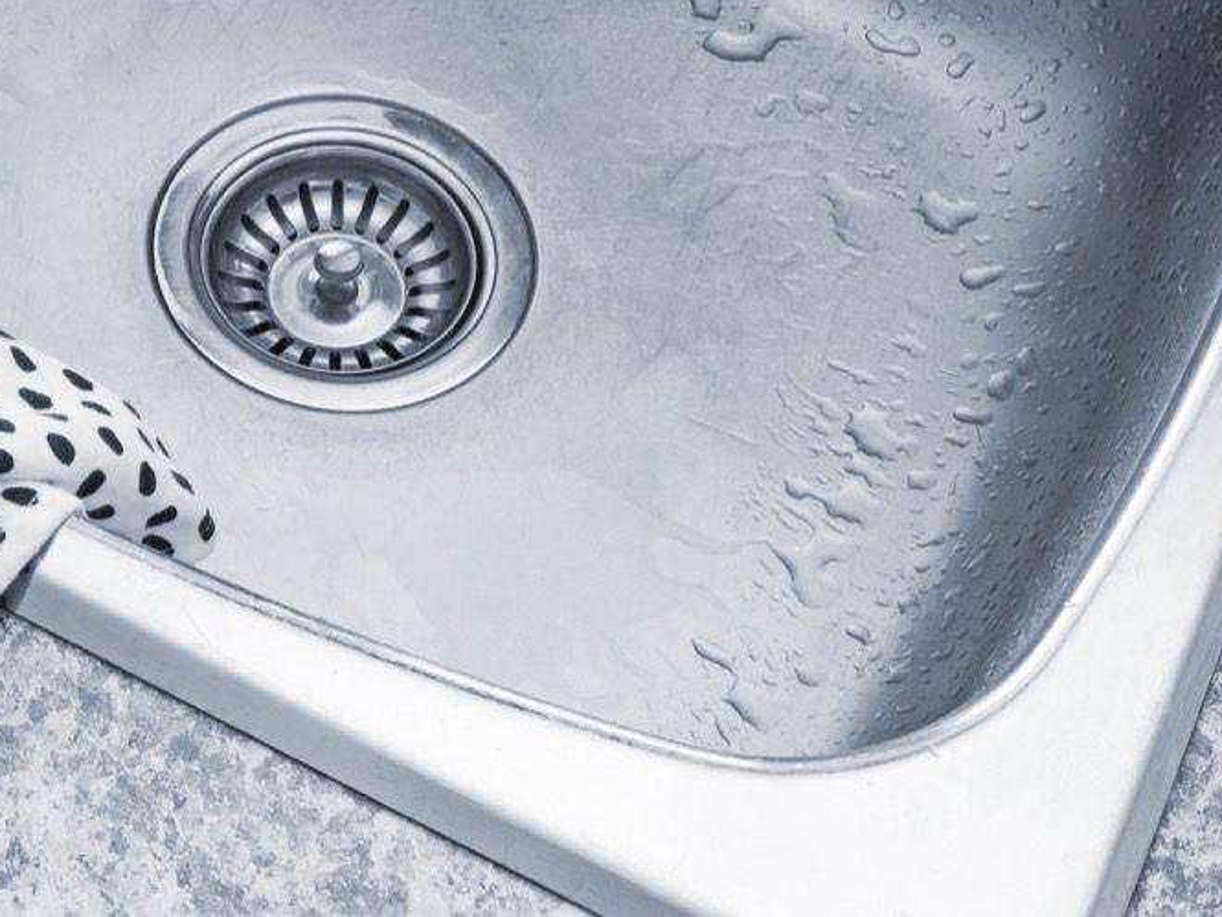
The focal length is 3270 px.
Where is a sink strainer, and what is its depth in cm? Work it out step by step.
Location: (340, 252)
Opposite edges: (155, 225), (530, 278)
Span in the image = √((530 - 155)² + (278 - 225)²) = 379 px
True span ≈ 11.2 cm
Depth = focal length × true span / span in the image = 3270 × 11.2 / 379 = 96.6 cm
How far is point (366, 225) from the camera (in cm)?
98.0
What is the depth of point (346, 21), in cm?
99.9
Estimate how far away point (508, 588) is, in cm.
88.3
